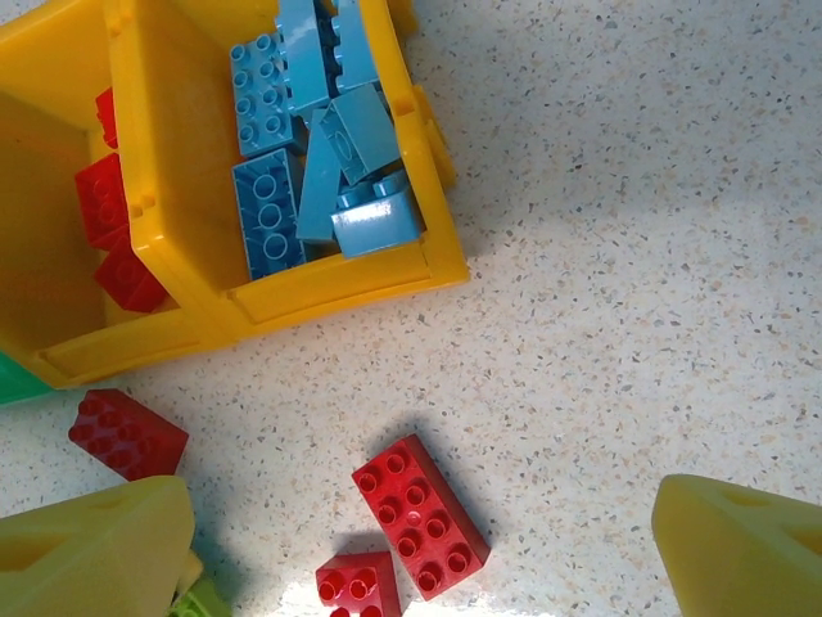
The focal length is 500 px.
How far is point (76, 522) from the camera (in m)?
0.072
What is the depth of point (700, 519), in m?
0.078
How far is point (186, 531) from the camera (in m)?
0.093
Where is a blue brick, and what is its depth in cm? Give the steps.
Pixel: (357, 127)
Opposite edges: (343, 96), (378, 168)
Span in the image = sqrt((378 - 343)^2 + (168 - 96)^2) = 80 px
Physical span ≈ 3.2 cm
Distance = focal length * physical span / span in the image = 500 * 3.2 / 80 = 20.0 cm
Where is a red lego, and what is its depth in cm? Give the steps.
Pixel: (138, 444)
Opposite edges: (79, 407), (176, 468)
Span in the image = sqrt((176 - 79)^2 + (468 - 407)^2) = 115 px
Physical span ≈ 6.5 cm
Distance = focal length * physical span / span in the image = 500 * 6.5 / 115 = 28.3 cm
